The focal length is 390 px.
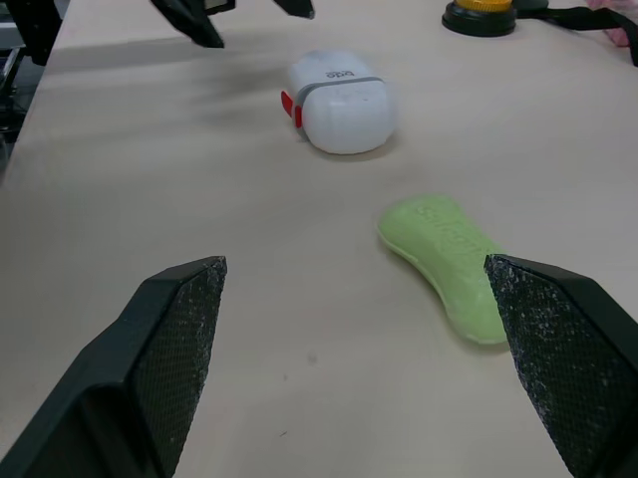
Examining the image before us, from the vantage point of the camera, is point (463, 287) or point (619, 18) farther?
point (619, 18)

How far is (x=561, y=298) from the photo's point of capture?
0.237ft

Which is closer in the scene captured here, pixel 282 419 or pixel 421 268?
pixel 282 419

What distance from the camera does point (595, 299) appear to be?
70mm

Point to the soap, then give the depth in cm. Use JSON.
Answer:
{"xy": [447, 267], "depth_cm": 17.1}

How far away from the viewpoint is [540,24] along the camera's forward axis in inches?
18.42

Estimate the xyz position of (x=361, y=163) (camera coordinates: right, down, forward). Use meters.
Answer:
(0.027, -0.051, 0.261)

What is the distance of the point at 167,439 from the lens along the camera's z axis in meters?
0.067

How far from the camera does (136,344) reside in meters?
0.060

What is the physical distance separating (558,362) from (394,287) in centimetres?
11.9

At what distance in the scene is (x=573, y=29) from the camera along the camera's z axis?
427 mm

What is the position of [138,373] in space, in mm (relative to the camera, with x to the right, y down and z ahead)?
(-27, 20, 58)

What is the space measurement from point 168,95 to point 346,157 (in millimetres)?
165

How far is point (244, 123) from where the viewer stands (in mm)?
293

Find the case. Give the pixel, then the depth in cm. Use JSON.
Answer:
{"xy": [342, 102], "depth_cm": 23.8}

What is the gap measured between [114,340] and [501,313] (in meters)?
0.086

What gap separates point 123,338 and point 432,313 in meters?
0.146

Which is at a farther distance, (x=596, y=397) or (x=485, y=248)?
(x=485, y=248)

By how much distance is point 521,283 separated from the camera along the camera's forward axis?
86mm
